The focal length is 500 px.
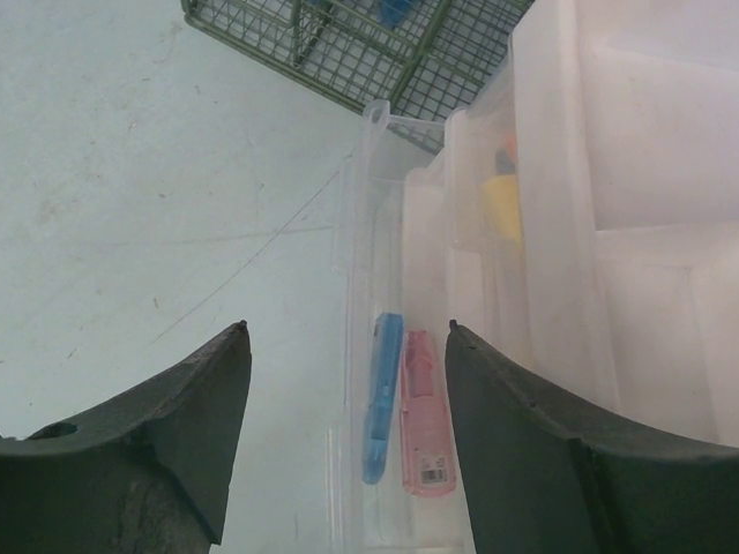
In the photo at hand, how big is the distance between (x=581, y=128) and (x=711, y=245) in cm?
5.4

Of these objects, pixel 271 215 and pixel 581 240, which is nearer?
pixel 581 240

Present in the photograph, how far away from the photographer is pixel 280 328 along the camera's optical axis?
338 mm

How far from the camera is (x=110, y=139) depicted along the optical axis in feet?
1.119

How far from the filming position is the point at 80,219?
322mm

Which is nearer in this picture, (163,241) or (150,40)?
(163,241)

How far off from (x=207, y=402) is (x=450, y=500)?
18.9 centimetres

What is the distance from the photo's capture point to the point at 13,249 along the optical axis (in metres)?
0.307

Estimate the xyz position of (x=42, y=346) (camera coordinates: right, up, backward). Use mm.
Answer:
(-202, -43, -297)

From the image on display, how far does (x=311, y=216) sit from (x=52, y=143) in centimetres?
18.3

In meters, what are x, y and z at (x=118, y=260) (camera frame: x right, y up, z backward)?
(-0.166, 0.011, -0.322)

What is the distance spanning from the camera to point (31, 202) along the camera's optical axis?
0.317 m

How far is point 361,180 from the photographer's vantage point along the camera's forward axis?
1.253ft

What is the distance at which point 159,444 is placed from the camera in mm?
75

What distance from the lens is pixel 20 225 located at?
312 millimetres

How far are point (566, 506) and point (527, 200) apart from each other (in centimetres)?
12.0

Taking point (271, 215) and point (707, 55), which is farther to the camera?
point (271, 215)

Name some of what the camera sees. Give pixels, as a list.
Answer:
- clear drawer [366, 231]
